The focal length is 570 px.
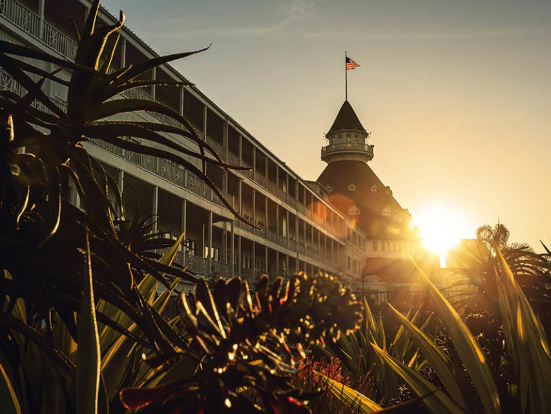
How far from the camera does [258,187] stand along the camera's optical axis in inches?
1514

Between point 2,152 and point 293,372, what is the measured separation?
117 cm

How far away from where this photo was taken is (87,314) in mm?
1282

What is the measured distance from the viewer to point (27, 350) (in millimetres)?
2344

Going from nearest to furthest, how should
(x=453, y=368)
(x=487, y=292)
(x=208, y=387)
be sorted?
1. (x=208, y=387)
2. (x=453, y=368)
3. (x=487, y=292)

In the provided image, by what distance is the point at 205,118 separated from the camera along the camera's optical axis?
28.7 meters

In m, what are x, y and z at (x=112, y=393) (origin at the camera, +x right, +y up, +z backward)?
(-0.73, -0.83, -2.55)

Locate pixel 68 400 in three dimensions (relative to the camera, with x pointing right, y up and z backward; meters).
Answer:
(-0.89, -0.83, -2.46)

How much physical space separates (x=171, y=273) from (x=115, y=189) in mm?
479

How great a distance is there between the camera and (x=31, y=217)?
2.17 metres

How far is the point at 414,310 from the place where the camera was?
21.3 m

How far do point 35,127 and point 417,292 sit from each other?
1690 cm

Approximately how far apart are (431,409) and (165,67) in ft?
76.3

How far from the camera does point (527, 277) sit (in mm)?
8409

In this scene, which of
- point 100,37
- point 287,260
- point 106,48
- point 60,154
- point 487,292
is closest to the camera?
point 60,154

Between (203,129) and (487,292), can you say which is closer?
(487,292)

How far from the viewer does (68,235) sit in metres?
1.85

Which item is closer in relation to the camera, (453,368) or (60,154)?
(60,154)

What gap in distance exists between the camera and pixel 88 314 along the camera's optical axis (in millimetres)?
1280

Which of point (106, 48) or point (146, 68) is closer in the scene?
point (146, 68)

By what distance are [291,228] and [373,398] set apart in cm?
4666

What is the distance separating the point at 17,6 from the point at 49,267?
16.6 metres

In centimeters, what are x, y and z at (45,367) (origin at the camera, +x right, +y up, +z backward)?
(-86, -60, -214)
